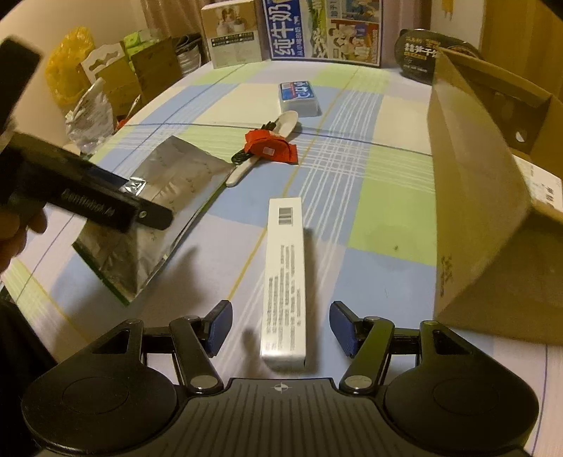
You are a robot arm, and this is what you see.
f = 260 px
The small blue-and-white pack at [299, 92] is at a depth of 35 centimetres.
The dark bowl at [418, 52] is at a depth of 39 centimetres.
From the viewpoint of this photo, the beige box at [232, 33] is 49 centimetres away.
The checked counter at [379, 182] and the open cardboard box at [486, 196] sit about 16 centimetres from each other.
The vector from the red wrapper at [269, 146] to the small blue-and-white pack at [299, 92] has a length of 13 centimetres.
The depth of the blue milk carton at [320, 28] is 45 centimetres.
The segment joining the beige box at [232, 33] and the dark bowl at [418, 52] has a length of 44 centimetres.
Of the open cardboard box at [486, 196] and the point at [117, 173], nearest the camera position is the open cardboard box at [486, 196].
